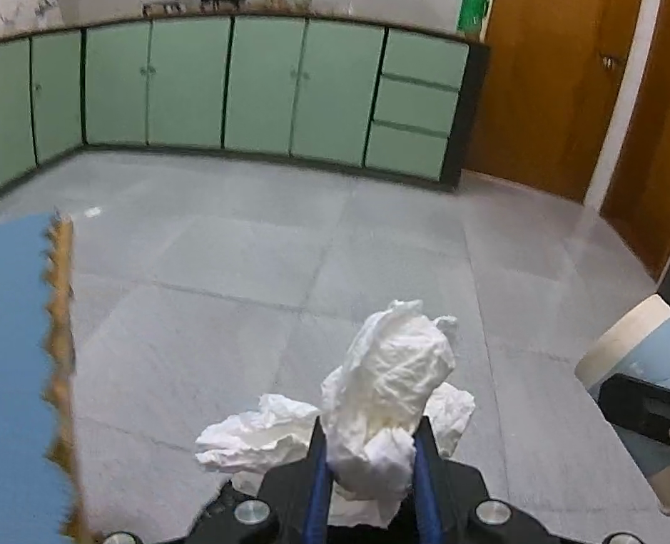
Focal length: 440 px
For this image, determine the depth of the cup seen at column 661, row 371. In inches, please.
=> 4.7 in
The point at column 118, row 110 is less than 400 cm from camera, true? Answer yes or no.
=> Yes
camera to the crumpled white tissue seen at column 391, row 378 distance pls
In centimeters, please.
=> 10.9 cm
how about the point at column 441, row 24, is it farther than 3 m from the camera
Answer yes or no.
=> No
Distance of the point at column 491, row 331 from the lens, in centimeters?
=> 113.4 cm
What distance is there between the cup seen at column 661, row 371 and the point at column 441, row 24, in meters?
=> 2.507 m
